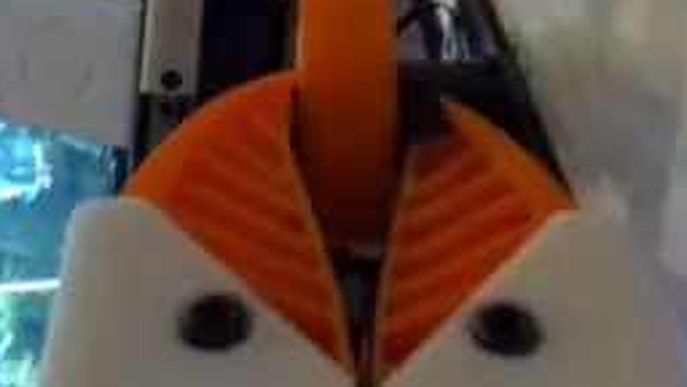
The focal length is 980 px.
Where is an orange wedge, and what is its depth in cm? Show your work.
Location: (344, 84)
Edge pixels: (296, 88), (395, 88)
Apparent size = 395 - 296 = 99 px
Real size ≈ 1.9 cm
Distance = focal length × real size / apparent size = 980 × 1.9 / 99 = 18.8 cm
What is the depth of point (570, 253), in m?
0.155
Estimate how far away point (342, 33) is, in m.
0.190
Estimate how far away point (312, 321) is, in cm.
15.2
